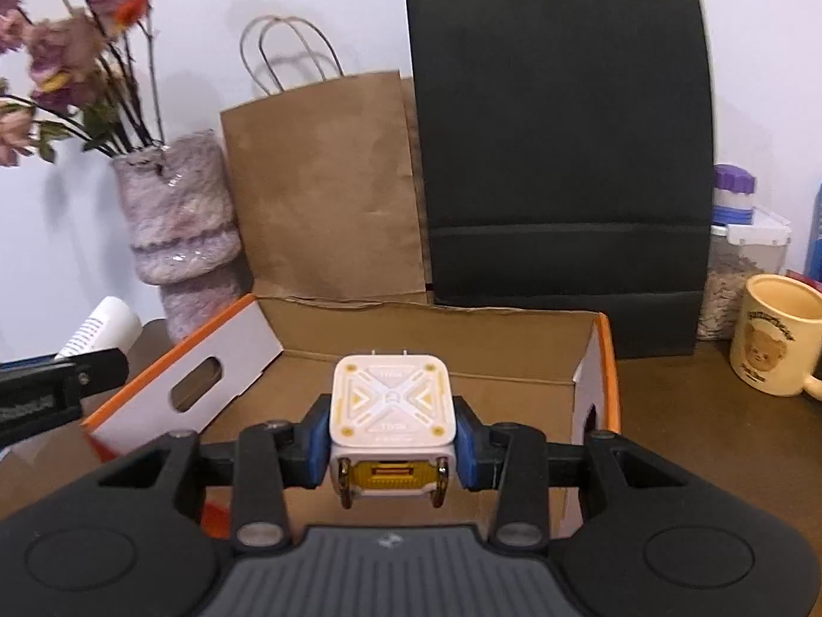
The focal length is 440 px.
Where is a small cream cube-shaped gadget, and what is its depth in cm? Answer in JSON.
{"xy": [392, 425], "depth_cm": 12.0}
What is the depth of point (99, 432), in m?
0.26
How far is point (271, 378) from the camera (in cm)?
41.2
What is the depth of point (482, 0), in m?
0.28
